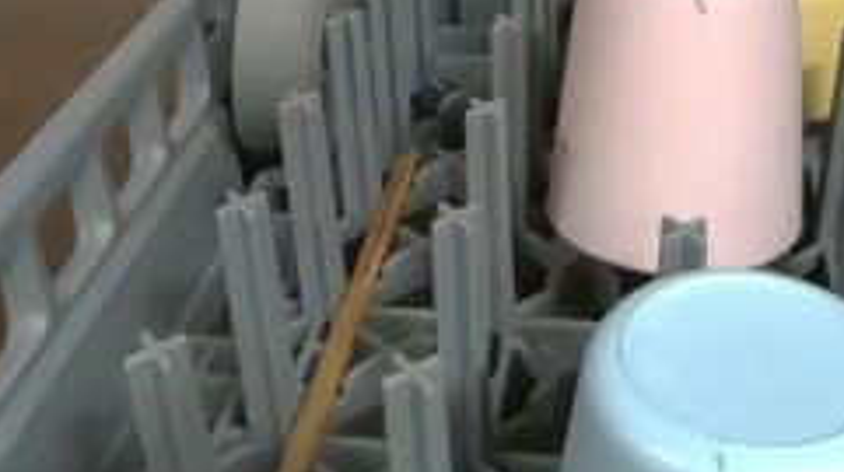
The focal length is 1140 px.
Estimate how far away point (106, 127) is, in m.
0.316
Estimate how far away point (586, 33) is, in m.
0.311
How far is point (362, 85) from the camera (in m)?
0.391
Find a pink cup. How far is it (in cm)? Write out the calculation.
Location: (681, 96)
Edges: (562, 90), (800, 90)
Apparent size = 800 - 562 = 238 px
Actual size ≈ 6.4 cm
Distance from the camera = focal length × actual size / apparent size = 1140 × 6.4 / 238 = 30.7 cm
